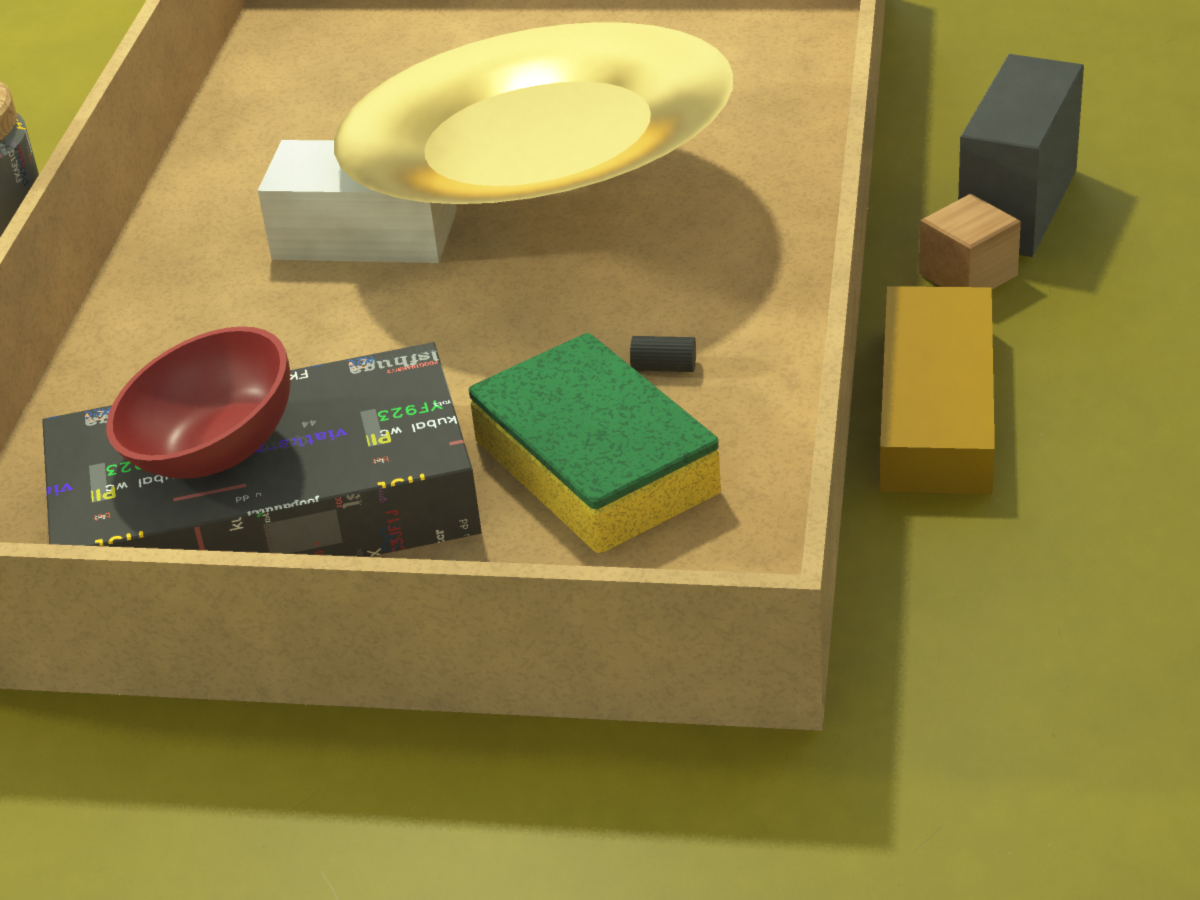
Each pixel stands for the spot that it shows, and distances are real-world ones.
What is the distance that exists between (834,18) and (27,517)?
0.572 meters

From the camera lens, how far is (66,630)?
889mm

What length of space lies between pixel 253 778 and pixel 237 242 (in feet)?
1.248

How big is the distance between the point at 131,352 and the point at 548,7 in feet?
1.260

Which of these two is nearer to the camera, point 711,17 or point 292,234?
point 292,234

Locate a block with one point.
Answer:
(938, 391)

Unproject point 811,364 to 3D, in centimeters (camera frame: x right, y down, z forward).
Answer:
(9.9, -4.0, 104.2)

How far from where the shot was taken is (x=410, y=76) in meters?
1.178

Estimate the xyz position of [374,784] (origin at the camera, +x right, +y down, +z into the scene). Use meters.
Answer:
(-0.088, 0.130, 0.860)

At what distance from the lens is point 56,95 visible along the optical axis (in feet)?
4.273

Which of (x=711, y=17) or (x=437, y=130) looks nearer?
(x=437, y=130)

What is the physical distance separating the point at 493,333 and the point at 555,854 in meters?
0.330

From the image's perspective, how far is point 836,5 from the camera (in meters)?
1.311

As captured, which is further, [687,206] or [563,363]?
[687,206]

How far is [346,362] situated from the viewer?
3.305 ft

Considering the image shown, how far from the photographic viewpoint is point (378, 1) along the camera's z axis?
135.8 cm

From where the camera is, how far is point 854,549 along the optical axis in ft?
3.100

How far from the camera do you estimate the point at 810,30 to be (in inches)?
50.79
